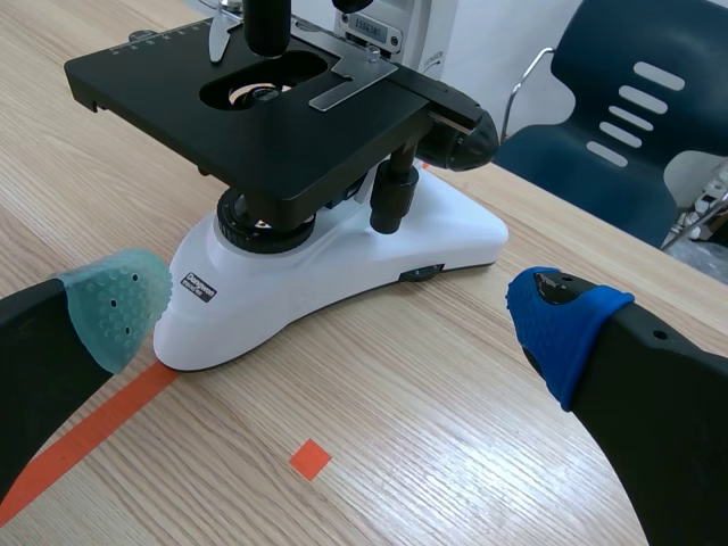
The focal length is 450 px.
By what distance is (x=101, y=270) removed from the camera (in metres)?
0.091

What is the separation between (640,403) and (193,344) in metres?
0.260

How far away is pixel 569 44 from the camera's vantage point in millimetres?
1001

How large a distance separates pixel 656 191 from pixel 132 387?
46.47 inches

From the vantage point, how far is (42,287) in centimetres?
8.3

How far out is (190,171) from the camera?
0.434 m

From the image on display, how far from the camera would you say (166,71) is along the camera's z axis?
214mm

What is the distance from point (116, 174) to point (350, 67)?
28.6 centimetres

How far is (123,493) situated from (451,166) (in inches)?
11.46

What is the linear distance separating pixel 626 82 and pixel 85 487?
3.905 feet

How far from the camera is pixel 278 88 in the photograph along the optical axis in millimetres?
245

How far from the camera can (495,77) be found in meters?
1.148

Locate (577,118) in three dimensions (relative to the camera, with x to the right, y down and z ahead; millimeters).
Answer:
(530, -392, 1137)

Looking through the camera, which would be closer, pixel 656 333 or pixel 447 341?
pixel 656 333

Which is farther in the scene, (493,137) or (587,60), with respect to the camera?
(587,60)

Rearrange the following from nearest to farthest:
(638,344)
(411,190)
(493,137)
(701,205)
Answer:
(638,344) → (411,190) → (493,137) → (701,205)

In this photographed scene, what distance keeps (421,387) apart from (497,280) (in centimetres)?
13.6

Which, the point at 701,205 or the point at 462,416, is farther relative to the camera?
the point at 701,205

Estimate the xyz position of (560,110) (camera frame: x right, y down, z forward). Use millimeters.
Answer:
(489, -414, 1143)

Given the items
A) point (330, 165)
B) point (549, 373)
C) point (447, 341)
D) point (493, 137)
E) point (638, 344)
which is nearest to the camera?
point (638, 344)

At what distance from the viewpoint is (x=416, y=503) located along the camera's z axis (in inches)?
10.80

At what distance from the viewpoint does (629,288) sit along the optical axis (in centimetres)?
42.8

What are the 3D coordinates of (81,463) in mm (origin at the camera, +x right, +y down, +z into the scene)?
(-170, 113, 258)
